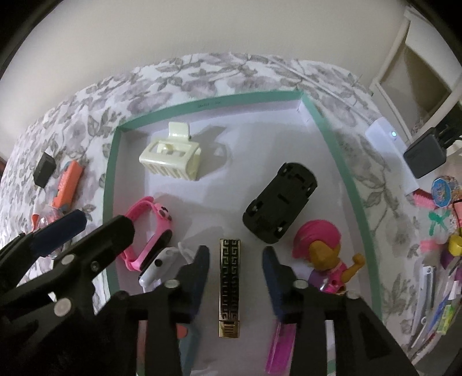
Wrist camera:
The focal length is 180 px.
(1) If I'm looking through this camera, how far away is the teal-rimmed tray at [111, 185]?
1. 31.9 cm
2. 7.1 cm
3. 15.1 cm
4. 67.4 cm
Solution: 3. 15.1 cm
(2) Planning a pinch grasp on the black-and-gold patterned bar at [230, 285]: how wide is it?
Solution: 1.5 cm
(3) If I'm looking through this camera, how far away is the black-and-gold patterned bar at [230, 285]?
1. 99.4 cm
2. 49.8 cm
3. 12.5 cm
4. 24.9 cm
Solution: 3. 12.5 cm
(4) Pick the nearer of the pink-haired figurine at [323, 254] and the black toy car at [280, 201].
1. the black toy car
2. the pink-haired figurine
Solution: 2. the pink-haired figurine
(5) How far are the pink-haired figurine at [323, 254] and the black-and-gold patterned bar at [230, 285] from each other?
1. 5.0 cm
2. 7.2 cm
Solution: 2. 7.2 cm
